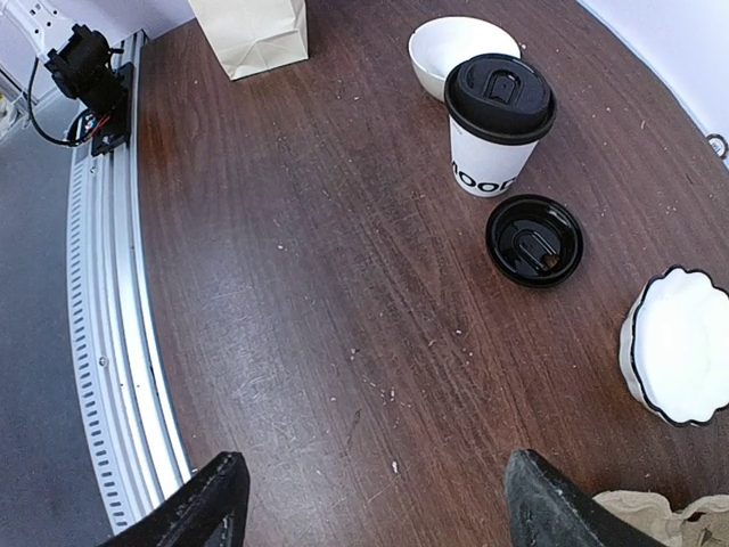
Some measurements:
- distance from camera to the point at [654, 258] in millimetres? Tell me briefly.
- 316 mm.
- distance from camera to the point at [255, 47] in millimetres? Tell me briefly.
- 412 mm.
- distance from camera to the point at [589, 325] in millimetres? Tell me briefly.
- 305 mm.
- distance from camera to the point at [584, 68] in millimetres? Tell me briefly.
- 402 mm.
- distance from camera to the point at [376, 521] in millimetres? Tell me briefly.
- 273 mm.
- distance from camera to the point at [647, 487] in millimetres? Tell me briefly.
- 248 mm.
- What's the depth of the point at [630, 81] in this frame in millimetres? Tell me briefly.
- Its depth is about 392 mm.
- Report the point-to-point distance between the point at [630, 81] and the point at [376, 521]. [millimetres] Tell me briefly.
- Estimated: 584 mm.
